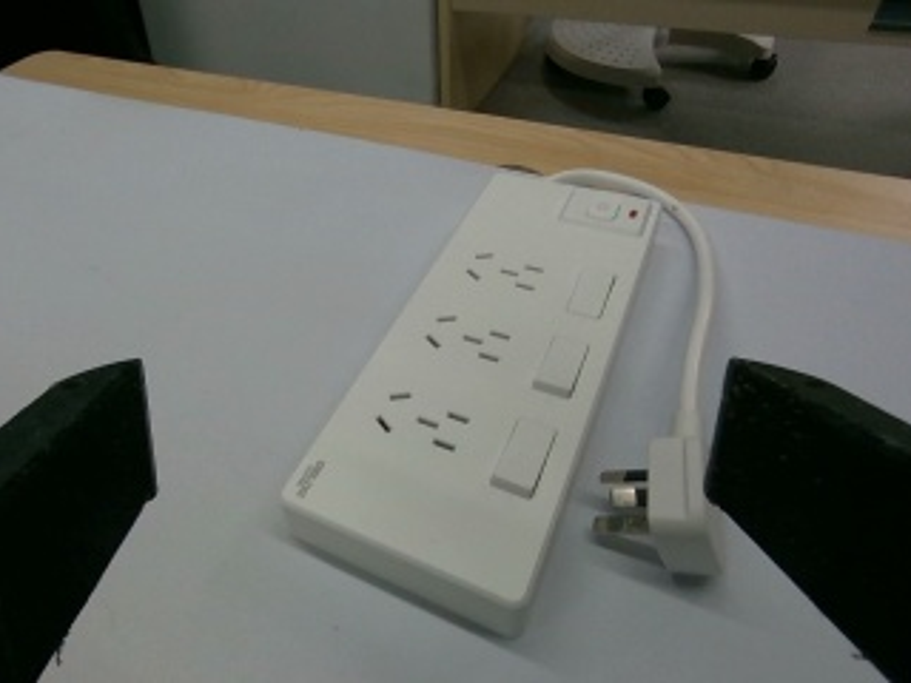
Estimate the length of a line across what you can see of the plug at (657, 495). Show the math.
Actual size ≈ 3.6 cm
Edges: (657, 439), (657, 556)
Apparent size = 556 - 439 = 117 px
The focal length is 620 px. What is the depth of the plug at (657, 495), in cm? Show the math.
Distance = focal length × actual size / apparent size = 620 × 3.6 / 117 = 19.1 cm
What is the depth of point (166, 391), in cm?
27.6
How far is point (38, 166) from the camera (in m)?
0.437
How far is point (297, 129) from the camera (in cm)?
43.5
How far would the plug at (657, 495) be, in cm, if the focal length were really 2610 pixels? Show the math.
Distance = focal length × actual size / apparent size = 2610 × 3.6 / 117 = 80.3 cm
